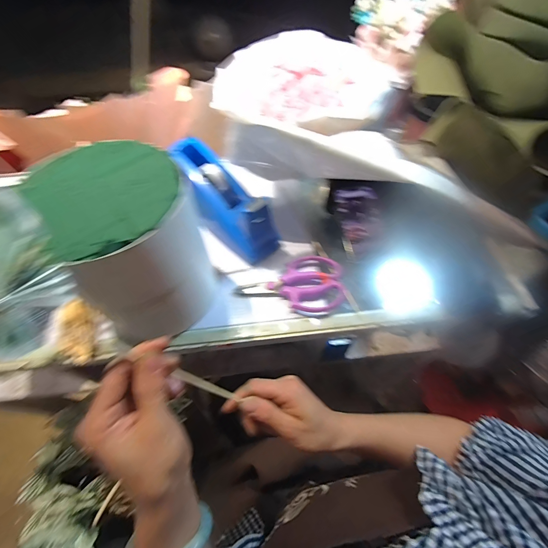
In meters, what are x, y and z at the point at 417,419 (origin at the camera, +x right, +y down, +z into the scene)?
(0.173, 0.175, 0.344)

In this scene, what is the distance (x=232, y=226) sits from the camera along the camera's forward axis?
440 mm

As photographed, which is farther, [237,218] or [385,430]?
[237,218]

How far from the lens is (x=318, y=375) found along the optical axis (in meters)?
1.03

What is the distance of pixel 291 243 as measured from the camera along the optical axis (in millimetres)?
479

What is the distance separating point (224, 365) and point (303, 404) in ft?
0.91

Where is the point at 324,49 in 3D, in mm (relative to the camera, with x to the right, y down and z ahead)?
(165, -732, 930)

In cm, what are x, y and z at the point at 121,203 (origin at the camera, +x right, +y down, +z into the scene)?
(-14.2, -6.6, 26.6)

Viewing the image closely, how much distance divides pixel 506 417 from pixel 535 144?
0.87 metres

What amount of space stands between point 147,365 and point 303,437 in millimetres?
171

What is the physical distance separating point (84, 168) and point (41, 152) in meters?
0.63

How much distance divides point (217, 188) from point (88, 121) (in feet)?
1.77

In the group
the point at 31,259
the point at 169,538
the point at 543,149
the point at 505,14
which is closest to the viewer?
the point at 31,259

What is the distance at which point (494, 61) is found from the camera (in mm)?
449

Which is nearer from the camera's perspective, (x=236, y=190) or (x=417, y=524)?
(x=417, y=524)

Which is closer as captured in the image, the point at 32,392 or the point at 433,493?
the point at 433,493

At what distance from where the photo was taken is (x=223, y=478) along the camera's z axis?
1.757 feet

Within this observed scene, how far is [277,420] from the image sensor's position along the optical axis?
0.28 m

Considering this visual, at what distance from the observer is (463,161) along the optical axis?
2.176 feet

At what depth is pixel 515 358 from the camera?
0.76 m

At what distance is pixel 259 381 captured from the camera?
0.972ft

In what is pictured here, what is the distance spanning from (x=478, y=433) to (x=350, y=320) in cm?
18.5

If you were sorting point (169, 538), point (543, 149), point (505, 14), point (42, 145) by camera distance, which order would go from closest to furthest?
point (169, 538) → point (505, 14) → point (543, 149) → point (42, 145)
